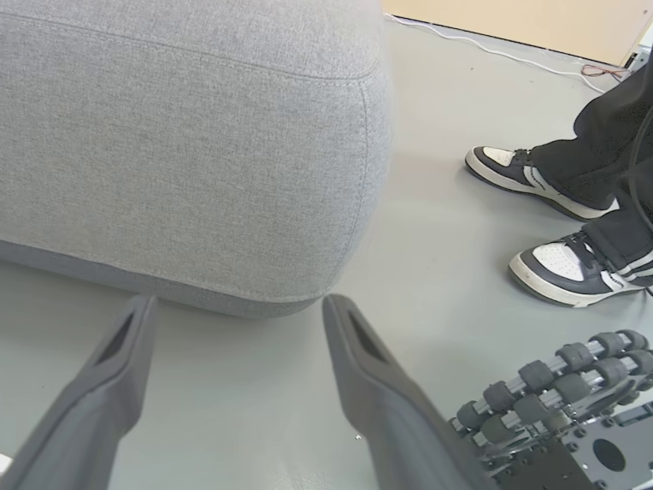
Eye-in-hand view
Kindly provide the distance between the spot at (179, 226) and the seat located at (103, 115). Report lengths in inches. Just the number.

4.3

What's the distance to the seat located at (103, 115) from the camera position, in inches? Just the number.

11.6

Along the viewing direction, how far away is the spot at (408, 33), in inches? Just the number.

65.0

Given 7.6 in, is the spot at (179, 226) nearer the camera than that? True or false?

false

